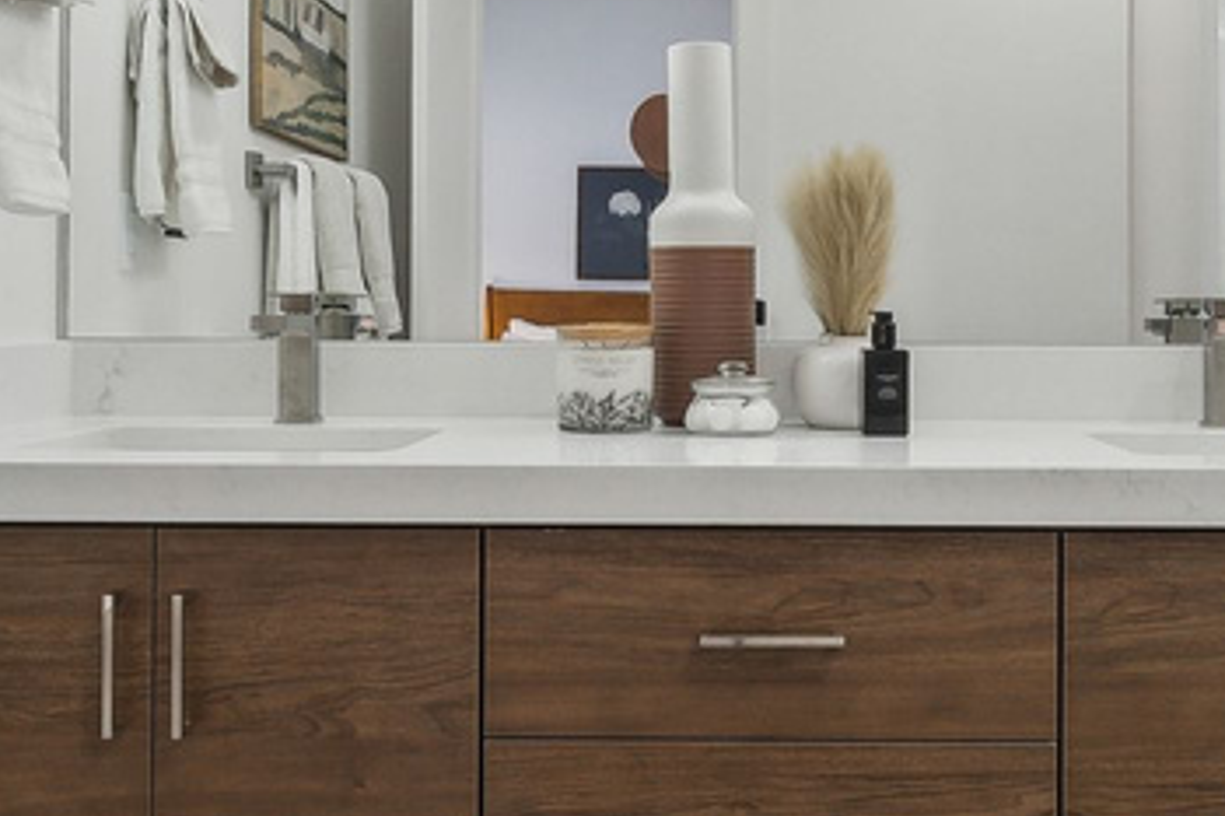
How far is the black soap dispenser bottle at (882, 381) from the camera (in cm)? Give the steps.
Edge pixels: (885, 311), (885, 438)
Physical size ≈ 14.6 cm
Size in pixels = 438 − 311 = 127 px
Focal length ≈ 1770 px
Distance from the camera = focal length × physical size / size in pixels = 1770 × 14.6 / 127 = 203.5 cm
